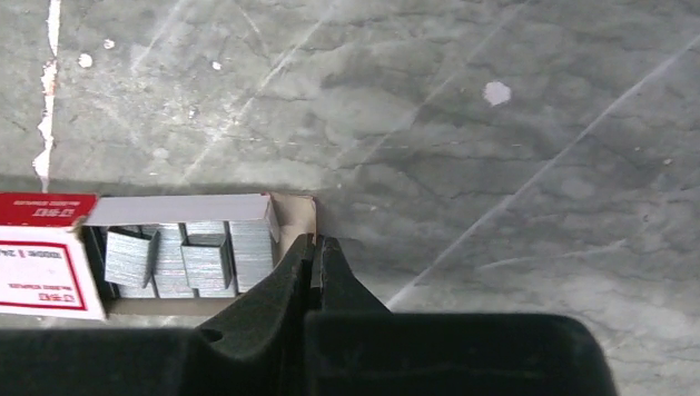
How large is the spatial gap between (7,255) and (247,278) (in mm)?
70

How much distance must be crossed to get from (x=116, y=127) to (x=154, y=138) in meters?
0.011

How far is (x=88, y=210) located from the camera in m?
0.139

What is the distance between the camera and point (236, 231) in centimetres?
14.0

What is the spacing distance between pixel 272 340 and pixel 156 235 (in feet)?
0.281

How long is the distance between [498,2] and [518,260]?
80 millimetres

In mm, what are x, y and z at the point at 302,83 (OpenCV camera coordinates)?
(-13, -31, 131)

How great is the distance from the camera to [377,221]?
0.495 ft

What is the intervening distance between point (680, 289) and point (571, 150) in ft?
0.223

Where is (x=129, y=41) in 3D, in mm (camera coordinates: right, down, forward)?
(-59, -42, 126)

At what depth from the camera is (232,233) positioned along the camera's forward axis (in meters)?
0.141

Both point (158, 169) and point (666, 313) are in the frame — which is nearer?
point (158, 169)

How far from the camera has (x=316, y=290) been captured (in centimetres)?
10.2

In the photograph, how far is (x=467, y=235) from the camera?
0.153m

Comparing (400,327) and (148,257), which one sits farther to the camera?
(148,257)

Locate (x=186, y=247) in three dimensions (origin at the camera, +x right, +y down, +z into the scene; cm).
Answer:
(-4.8, 1.5, 14.1)

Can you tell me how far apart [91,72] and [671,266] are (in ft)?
0.611

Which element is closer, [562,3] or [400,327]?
[400,327]

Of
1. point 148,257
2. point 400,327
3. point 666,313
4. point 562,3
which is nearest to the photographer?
point 400,327

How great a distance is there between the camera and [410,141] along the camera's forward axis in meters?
0.138

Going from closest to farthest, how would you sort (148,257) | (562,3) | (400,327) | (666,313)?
(400,327)
(562,3)
(148,257)
(666,313)

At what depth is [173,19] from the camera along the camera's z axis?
123 millimetres

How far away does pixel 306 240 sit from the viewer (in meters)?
0.141
